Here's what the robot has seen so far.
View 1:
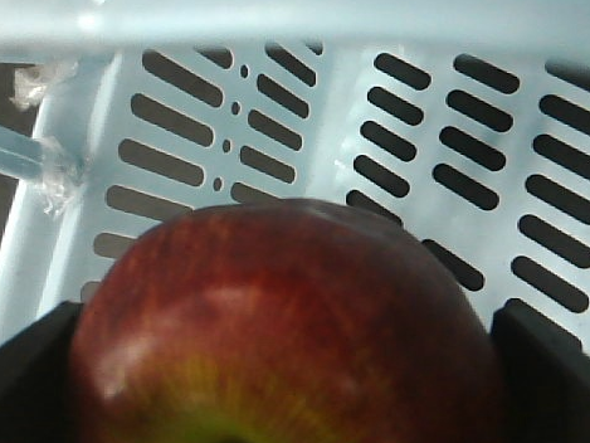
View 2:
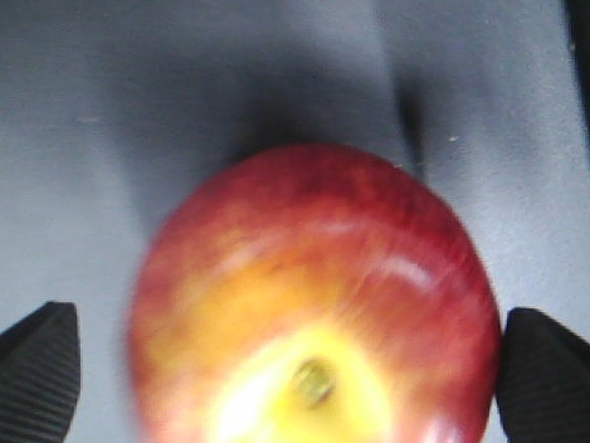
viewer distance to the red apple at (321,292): 10.8 centimeters.
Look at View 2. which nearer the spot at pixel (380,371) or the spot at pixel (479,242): The spot at pixel (380,371).
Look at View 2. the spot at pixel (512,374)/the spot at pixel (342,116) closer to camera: The spot at pixel (512,374).
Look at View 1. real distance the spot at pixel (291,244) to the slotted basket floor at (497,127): 21.2 centimeters.
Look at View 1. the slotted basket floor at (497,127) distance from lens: 27.5 centimeters.
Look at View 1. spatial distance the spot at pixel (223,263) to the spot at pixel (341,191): 22.1 centimeters.
